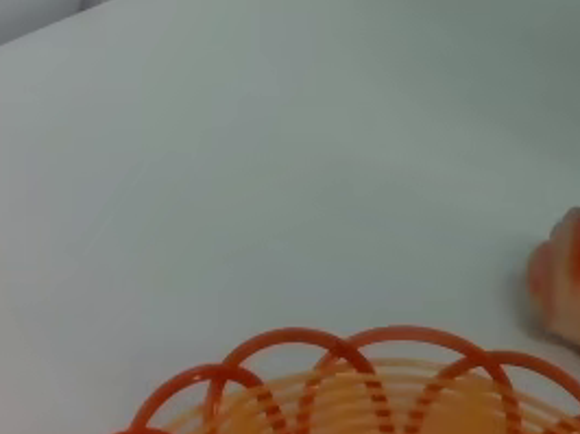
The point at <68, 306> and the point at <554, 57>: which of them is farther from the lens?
The point at <554, 57>
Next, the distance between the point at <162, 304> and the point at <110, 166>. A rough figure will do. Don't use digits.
Seventy-six millimetres
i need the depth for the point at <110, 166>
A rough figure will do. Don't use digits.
Four hundred sixty-six millimetres
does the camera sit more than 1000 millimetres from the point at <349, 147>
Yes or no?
No
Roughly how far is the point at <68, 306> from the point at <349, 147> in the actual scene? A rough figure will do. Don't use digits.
One hundred forty-seven millimetres
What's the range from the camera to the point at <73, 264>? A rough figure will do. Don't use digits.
Four hundred seventeen millimetres
